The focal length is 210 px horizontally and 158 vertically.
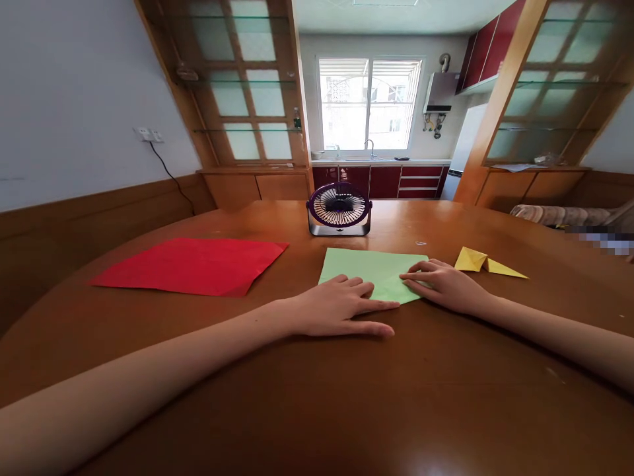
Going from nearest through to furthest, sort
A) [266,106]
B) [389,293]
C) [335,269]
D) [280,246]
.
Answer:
[389,293], [335,269], [280,246], [266,106]

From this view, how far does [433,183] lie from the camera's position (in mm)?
3188

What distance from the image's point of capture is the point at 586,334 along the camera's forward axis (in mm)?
179

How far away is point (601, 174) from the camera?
127.1 cm

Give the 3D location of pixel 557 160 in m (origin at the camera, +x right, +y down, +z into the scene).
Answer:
(2.216, -0.945, 1.657)

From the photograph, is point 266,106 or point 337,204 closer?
point 337,204

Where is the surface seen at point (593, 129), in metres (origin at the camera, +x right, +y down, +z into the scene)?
(2.243, -1.179, 1.425)

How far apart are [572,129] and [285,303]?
283.0 cm

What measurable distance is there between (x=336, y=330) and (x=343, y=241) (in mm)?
319

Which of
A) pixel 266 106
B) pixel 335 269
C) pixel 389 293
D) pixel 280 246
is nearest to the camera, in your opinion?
pixel 389 293

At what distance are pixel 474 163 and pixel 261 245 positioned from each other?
206.0cm

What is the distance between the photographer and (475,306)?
0.838ft

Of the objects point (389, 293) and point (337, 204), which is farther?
point (337, 204)

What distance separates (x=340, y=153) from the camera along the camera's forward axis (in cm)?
318.7

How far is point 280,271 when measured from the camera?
40.9cm

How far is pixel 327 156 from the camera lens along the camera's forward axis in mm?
3175

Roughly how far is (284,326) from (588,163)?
9.157 feet

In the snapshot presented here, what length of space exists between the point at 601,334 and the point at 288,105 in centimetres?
211.7

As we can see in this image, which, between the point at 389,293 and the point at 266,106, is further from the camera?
the point at 266,106

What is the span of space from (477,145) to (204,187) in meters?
2.277

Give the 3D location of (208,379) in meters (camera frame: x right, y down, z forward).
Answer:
(-0.099, 0.176, 0.211)

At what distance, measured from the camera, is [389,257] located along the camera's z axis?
16.40 inches

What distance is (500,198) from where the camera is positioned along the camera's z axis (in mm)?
1554
